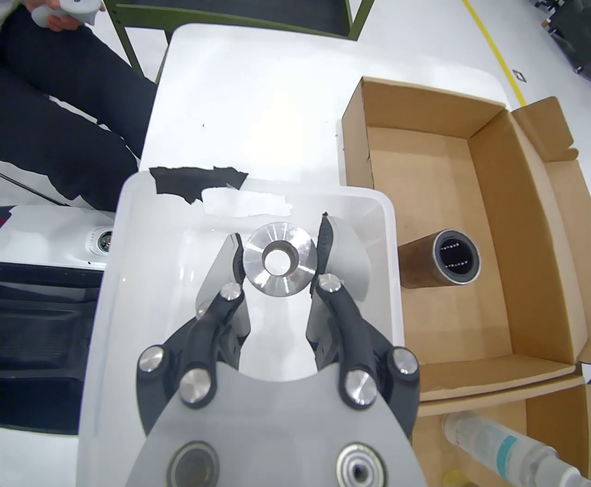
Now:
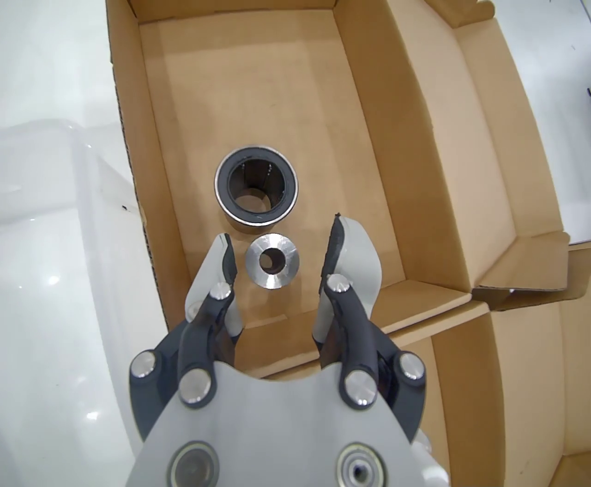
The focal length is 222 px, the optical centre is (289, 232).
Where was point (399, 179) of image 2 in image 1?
[517, 270]
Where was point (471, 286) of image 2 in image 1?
[574, 358]
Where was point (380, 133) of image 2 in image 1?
[502, 233]
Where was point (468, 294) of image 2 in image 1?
[572, 366]
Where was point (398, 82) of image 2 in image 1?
[526, 204]
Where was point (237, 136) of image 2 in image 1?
[402, 213]
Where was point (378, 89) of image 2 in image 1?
[505, 203]
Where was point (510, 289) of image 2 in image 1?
out of view
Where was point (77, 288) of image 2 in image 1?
[272, 296]
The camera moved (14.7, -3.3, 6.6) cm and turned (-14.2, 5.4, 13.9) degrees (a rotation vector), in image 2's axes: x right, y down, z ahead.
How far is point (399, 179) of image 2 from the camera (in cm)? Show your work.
Same point in image 1: (517, 270)
Lens distortion: too large to triangulate
Depth by eye ≈ 20.3 cm
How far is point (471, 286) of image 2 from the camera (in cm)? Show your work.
Same point in image 1: (574, 358)
Lens distortion: too large to triangulate
Depth by eye ≈ 16.0 cm
